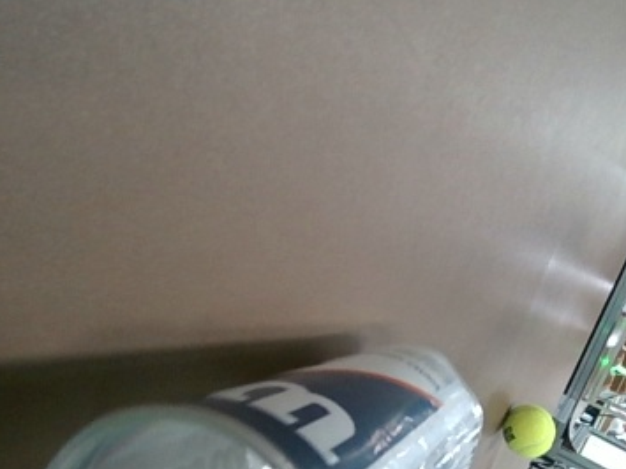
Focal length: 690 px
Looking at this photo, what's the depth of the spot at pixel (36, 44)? Around 13.6 centimetres.
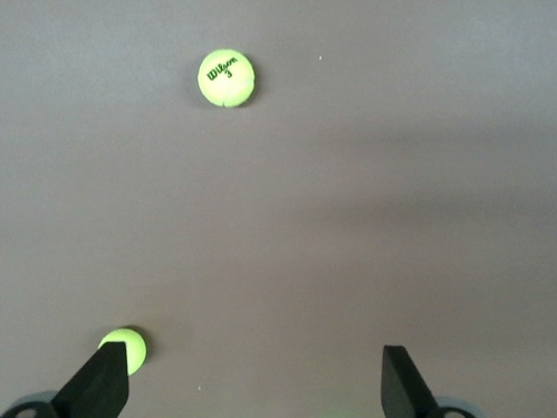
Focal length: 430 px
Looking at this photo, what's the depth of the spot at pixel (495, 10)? Around 54.5 centimetres.
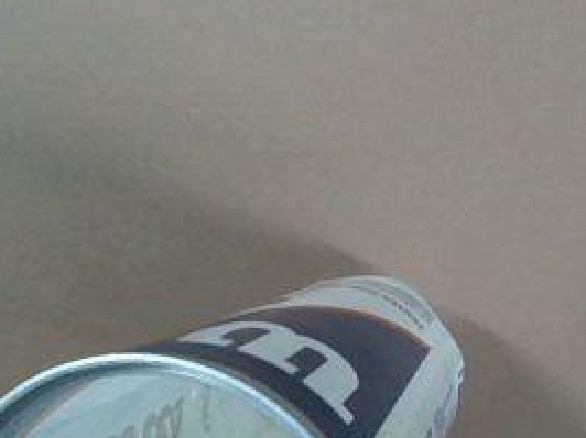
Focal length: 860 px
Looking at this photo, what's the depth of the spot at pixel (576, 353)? Around 35.2 centimetres.
